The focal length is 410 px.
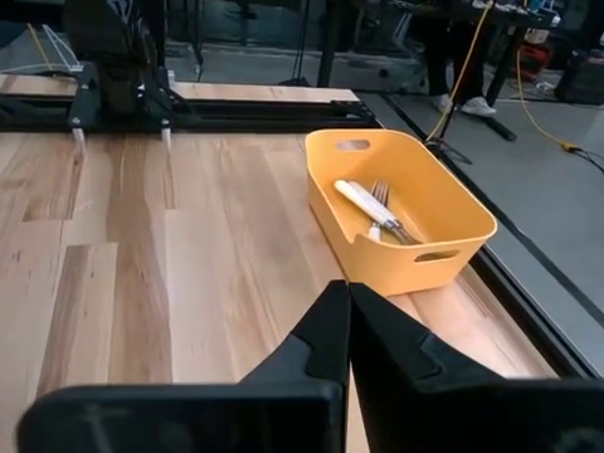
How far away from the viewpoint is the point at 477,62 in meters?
2.869

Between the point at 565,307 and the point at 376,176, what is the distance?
1.591 m

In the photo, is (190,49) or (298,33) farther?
(298,33)

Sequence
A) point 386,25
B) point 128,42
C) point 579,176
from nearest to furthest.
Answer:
point 128,42 < point 579,176 < point 386,25

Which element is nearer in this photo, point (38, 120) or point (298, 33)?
point (38, 120)

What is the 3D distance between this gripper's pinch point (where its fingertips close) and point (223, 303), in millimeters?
272

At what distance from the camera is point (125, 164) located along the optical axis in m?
0.503

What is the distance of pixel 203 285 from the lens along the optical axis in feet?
1.234

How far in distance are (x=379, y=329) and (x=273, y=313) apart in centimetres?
29.5

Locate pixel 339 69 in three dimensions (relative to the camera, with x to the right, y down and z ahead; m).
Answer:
(0.310, -1.305, 3.394)

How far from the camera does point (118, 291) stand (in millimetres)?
357

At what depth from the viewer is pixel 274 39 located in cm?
349.0

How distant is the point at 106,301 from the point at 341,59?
11.453 feet

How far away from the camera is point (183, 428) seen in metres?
0.036

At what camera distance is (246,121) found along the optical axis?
2.014 ft

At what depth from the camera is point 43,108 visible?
1.774 feet

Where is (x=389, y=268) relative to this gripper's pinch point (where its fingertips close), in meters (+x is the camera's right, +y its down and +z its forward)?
(0.064, 0.018, 0.248)

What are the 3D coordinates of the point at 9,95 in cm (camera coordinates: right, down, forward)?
(-39.9, -17.9, 56.2)

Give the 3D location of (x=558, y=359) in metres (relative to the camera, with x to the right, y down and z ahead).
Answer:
(0.227, 0.118, 0.354)

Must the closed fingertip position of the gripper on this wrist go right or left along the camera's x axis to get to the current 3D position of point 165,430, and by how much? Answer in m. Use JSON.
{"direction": "left", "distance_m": 0.025}

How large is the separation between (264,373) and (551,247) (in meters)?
2.318

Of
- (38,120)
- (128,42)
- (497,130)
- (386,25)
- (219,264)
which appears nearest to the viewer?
(219,264)

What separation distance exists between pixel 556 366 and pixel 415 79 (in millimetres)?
3392

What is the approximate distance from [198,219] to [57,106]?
0.290 metres

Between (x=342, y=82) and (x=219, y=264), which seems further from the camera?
(x=342, y=82)

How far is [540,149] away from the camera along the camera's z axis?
2920mm

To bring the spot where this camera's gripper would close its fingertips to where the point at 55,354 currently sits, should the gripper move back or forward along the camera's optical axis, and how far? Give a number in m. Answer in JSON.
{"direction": "forward", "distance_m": 0.196}
